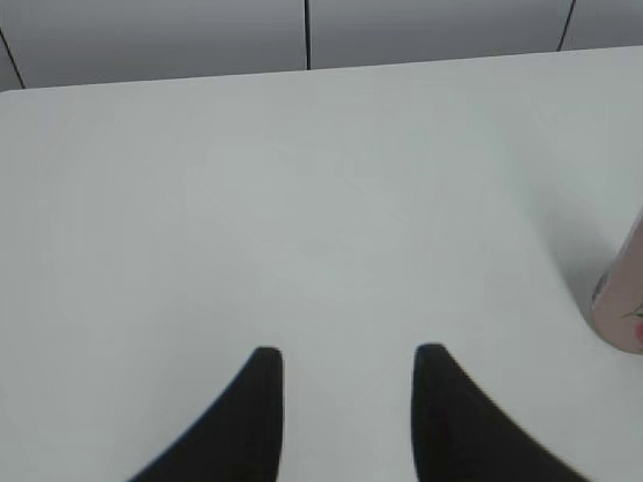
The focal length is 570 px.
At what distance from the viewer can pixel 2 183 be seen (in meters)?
0.579

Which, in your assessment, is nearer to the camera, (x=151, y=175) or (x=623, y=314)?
(x=623, y=314)

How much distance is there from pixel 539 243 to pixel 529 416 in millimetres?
174

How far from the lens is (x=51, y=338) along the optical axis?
1.480 ft

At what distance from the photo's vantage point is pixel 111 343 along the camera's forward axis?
1.467 feet

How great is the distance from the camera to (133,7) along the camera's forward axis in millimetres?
746

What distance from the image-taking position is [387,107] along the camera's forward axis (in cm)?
66.8

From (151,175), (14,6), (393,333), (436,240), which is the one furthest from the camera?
(14,6)

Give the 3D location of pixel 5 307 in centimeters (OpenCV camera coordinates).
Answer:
(-25.6, 5.3, 47.3)

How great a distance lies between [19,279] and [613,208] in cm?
54.6

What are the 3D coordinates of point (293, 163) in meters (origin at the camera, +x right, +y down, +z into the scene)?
(-0.029, -0.082, 0.597)

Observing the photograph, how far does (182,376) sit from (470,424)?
0.366m

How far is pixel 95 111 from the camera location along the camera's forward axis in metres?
0.664

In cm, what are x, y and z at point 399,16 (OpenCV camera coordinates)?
(10.8, -30.9, 77.1)

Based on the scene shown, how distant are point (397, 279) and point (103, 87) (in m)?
0.454

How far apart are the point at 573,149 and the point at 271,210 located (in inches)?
13.24

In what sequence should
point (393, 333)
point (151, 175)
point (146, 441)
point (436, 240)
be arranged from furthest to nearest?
point (151, 175)
point (436, 240)
point (393, 333)
point (146, 441)

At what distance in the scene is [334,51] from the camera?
79.9 centimetres

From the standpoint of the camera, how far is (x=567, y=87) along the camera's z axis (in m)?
0.700

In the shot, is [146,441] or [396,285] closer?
[146,441]

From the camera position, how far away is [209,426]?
3.65 inches

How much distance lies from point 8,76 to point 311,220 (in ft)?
1.743

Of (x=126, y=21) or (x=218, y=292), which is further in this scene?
(x=126, y=21)
